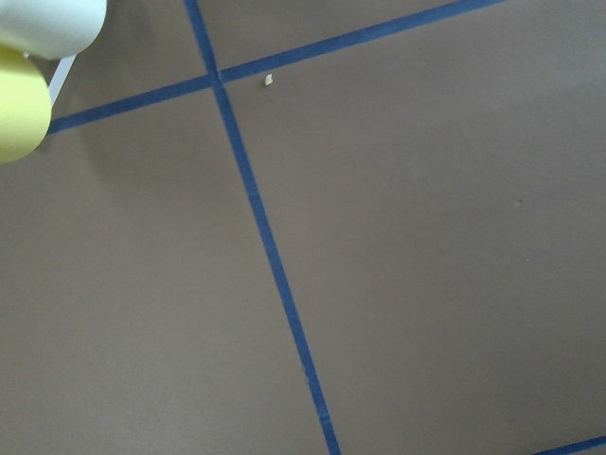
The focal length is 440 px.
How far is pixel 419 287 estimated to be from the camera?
37.3 cm

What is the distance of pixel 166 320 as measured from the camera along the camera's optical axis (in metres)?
0.376

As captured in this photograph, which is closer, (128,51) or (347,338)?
(128,51)

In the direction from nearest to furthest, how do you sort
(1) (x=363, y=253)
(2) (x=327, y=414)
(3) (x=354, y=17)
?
(3) (x=354, y=17)
(1) (x=363, y=253)
(2) (x=327, y=414)

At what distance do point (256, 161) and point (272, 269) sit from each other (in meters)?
0.090

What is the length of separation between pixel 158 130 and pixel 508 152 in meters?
0.277

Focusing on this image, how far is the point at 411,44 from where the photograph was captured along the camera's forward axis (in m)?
0.334

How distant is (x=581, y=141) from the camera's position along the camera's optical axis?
13.73 inches

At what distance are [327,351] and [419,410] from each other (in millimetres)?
102

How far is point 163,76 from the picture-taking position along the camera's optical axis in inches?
13.25

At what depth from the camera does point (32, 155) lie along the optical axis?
13.67 inches

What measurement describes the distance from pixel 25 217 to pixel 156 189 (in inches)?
4.36

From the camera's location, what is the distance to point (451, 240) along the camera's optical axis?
365 mm

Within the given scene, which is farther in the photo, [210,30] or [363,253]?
[363,253]

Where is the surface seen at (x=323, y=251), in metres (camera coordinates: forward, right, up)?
(0.366, 0.016, -0.018)

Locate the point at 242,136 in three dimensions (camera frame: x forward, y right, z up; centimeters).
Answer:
(34.6, -4.8, 7.3)

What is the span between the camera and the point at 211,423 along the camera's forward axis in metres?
0.396

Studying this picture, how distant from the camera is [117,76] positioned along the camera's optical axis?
336 millimetres

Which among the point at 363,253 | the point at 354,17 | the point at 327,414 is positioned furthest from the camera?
the point at 327,414

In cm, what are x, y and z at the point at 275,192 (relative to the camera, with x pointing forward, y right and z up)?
(35.5, -2.3, 3.0)

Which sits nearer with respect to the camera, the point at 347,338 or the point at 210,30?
the point at 210,30

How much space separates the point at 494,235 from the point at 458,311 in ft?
0.233

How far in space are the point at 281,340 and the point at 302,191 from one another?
0.130m
